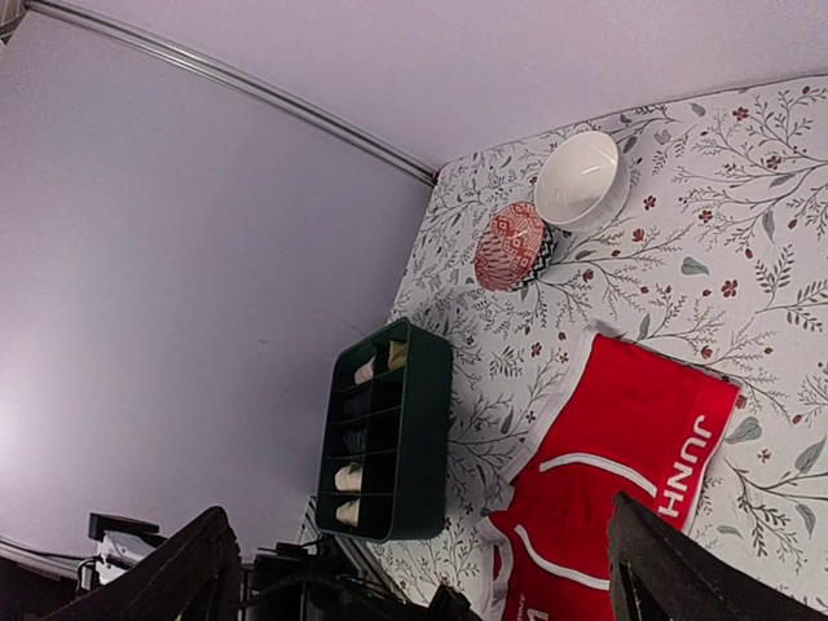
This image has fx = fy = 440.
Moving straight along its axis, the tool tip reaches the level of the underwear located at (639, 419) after 21.5 centimeters.
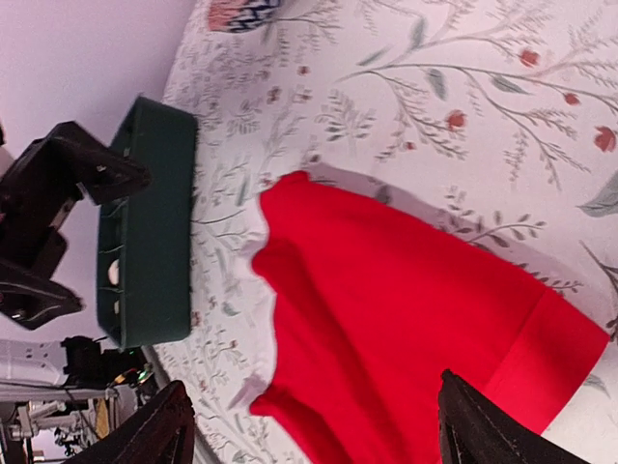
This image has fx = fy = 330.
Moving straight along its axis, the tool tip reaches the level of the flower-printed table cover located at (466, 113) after 9.7 centimeters.
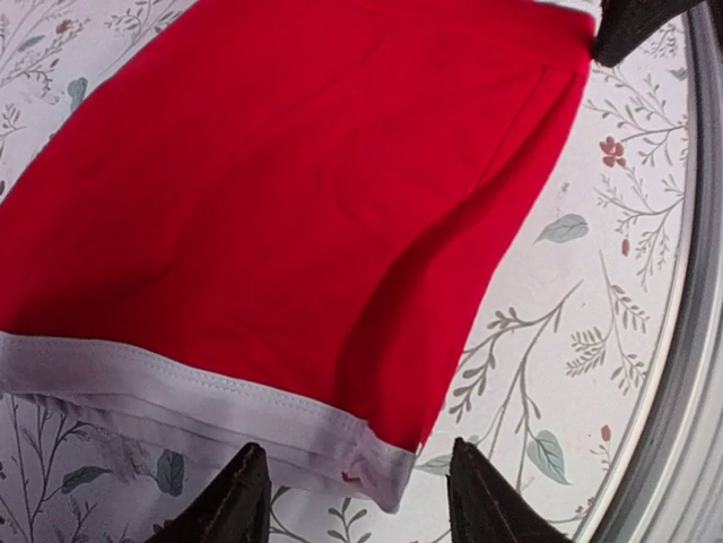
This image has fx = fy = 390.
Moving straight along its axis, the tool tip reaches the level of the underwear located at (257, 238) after 6.1 centimeters.
